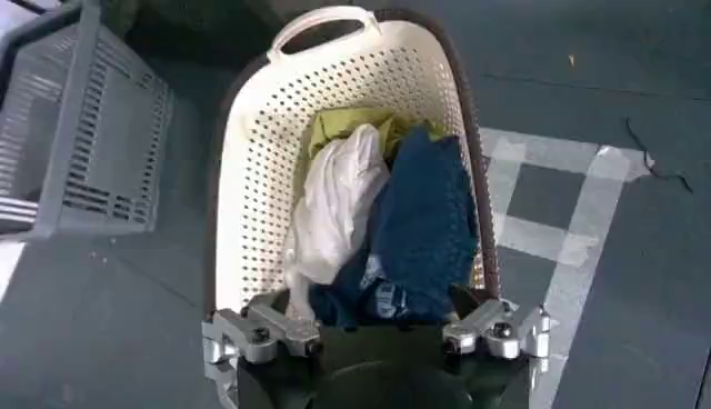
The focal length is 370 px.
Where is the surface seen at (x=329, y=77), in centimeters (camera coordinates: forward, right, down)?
(47.2, -3.5, -17.0)

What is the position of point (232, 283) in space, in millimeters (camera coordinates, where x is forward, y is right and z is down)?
(418, -141, 85)

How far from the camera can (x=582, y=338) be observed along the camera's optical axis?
43.8cm

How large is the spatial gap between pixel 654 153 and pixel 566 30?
0.216m

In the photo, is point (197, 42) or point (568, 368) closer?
point (568, 368)

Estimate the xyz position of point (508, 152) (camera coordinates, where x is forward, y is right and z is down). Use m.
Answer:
(0.521, 0.216, -0.080)

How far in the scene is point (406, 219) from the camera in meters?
0.440

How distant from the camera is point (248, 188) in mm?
471

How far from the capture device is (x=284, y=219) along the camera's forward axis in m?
0.530

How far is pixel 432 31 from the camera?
1.167 ft

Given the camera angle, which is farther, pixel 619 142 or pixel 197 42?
pixel 197 42

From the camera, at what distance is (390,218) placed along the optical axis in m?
0.445

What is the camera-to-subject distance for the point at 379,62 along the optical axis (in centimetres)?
44.7

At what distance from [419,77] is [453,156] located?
0.107 m

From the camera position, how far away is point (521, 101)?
1.740 feet

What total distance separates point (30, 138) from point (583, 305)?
0.879m

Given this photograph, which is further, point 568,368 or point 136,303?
point 136,303

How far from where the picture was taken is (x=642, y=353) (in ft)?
1.349

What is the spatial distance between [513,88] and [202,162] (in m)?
0.582

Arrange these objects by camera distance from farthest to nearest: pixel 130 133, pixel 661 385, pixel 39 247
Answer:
pixel 39 247
pixel 130 133
pixel 661 385

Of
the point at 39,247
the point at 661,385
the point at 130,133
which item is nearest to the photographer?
the point at 661,385

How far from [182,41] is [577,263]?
0.895m

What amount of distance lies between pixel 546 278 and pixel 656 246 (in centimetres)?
12.5
